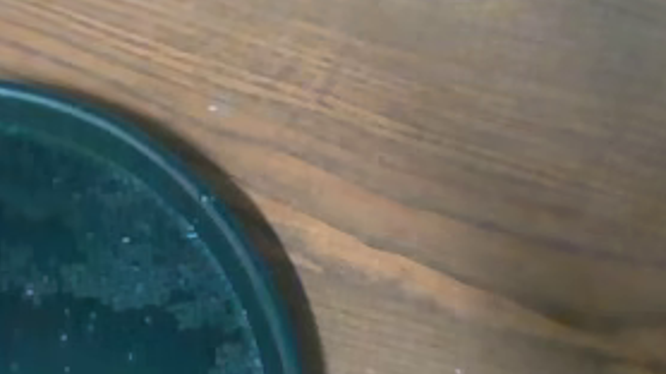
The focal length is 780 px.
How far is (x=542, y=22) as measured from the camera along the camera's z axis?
424mm

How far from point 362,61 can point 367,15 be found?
0.03 m

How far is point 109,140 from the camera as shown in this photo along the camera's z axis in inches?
14.59

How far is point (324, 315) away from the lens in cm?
35.9

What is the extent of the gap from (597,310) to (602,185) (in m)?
0.06

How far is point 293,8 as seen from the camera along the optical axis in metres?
0.42

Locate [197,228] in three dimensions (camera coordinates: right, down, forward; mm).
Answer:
(-64, 20, 361)

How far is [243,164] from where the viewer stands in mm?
387

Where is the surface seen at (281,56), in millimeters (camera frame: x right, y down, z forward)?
(-27, -68, 411)

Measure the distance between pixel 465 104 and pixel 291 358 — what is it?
0.16 meters

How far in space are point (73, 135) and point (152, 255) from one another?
73mm

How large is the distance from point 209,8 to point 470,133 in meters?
0.15

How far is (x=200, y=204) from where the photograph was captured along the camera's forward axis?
14.14 inches

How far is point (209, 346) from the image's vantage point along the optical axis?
34.2cm

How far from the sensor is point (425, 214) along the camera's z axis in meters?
0.38

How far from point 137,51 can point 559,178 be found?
0.738 feet

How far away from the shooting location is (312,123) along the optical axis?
397 mm

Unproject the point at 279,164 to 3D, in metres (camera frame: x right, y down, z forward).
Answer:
(-0.027, -0.011, 0.387)
